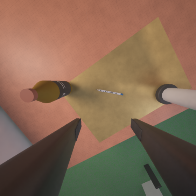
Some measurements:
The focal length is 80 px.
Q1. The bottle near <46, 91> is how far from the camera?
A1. about 21.8 cm

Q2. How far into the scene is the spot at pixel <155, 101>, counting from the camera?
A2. about 39.2 cm

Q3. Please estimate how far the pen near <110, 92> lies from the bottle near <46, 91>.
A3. about 24.7 cm

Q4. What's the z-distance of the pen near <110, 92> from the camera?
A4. about 37.8 cm

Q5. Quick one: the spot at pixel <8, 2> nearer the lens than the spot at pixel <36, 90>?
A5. no

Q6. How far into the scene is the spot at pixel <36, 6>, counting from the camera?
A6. about 32.5 cm

